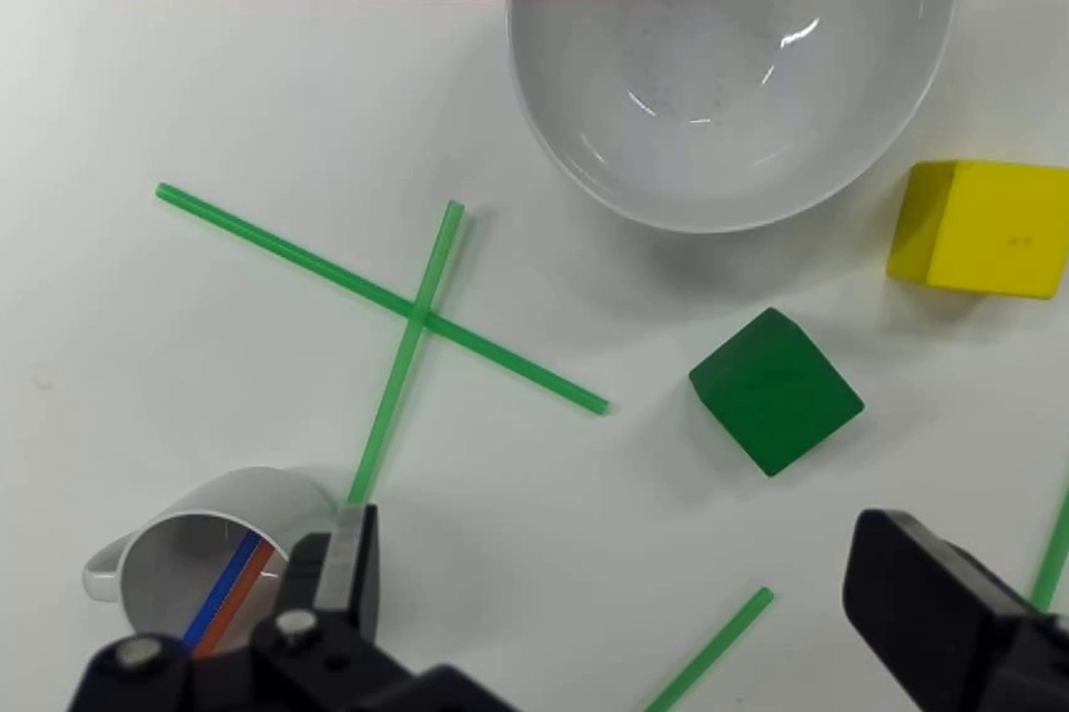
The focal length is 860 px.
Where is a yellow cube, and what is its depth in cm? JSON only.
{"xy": [1012, 231], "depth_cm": 33.7}
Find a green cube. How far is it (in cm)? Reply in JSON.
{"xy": [778, 391], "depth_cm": 36.9}
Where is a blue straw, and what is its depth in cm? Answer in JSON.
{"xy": [223, 587], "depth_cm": 42.9}
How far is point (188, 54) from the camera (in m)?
0.41
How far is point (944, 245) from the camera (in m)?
0.34
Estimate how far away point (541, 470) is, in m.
0.45
